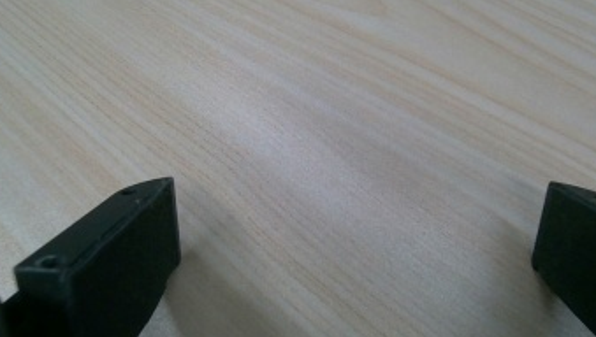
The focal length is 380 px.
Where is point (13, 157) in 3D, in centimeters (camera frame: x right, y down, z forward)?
(-8.5, -0.3, 11.8)

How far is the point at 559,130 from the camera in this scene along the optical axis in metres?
0.11

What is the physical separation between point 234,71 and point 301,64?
0.02m

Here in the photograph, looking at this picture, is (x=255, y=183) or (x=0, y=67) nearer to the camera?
(x=255, y=183)

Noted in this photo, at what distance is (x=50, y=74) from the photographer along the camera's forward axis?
5.21 inches

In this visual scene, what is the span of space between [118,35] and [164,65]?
0.94 inches

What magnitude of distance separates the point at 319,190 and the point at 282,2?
79mm

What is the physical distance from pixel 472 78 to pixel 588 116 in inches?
1.47

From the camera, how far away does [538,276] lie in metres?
0.10

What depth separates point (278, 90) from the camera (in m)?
0.12

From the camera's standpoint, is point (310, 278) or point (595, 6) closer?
point (310, 278)

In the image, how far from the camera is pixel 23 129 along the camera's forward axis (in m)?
0.12

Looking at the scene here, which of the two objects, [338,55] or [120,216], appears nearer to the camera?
[120,216]

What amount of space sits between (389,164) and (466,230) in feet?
0.09

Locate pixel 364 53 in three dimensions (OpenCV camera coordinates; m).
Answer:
(0.023, -0.040, 0.131)

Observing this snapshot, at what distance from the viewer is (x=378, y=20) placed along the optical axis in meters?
0.14

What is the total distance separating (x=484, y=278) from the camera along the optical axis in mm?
95

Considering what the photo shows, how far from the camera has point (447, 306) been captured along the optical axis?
0.304 feet

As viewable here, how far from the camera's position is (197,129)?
0.392 feet

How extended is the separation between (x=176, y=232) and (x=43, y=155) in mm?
59

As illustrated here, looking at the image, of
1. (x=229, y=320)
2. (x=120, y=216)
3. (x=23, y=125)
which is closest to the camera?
(x=120, y=216)

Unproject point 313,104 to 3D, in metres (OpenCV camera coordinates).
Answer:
(0.005, -0.021, 0.122)

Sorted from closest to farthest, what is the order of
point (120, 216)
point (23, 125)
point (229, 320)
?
point (120, 216)
point (229, 320)
point (23, 125)
